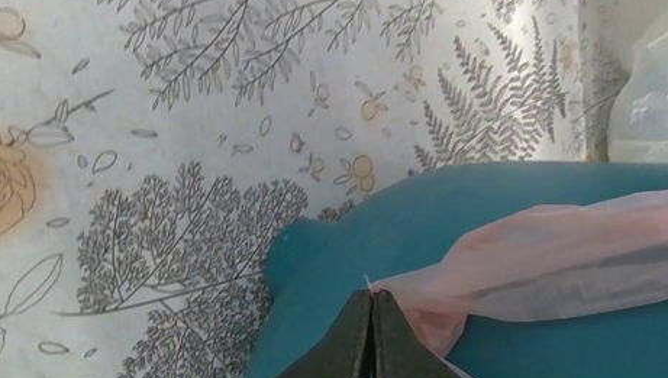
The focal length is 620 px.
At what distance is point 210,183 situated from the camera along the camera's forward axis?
217 mm

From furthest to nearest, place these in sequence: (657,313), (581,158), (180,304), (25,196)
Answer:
(581,158), (180,304), (25,196), (657,313)

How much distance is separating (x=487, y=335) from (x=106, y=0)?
14.3 centimetres

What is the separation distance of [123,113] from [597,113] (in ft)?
1.059

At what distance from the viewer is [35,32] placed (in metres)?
0.176

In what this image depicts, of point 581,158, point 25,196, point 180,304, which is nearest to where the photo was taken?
point 25,196

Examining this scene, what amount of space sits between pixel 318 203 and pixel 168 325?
7.4cm

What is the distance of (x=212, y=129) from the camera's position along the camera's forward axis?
0.216 meters

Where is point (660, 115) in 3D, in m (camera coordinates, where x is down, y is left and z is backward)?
(-0.045, -0.198, -0.364)

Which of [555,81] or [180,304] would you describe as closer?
[180,304]

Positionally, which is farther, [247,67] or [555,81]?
[555,81]

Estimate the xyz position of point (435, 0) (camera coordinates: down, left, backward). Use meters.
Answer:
(-0.086, -0.047, -0.285)

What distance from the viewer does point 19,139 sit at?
17.6cm

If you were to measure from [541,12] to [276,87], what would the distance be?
191 mm

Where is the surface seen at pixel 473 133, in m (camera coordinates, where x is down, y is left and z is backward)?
(-0.028, -0.072, -0.316)

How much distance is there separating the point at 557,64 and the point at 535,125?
4.2 centimetres

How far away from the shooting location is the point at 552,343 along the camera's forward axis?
141 mm

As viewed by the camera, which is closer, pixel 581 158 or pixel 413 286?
pixel 413 286

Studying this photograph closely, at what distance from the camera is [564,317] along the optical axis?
14.4cm

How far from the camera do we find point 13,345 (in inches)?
7.07

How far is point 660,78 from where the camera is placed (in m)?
0.355

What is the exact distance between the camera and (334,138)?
0.253 m

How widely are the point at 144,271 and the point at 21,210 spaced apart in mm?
42
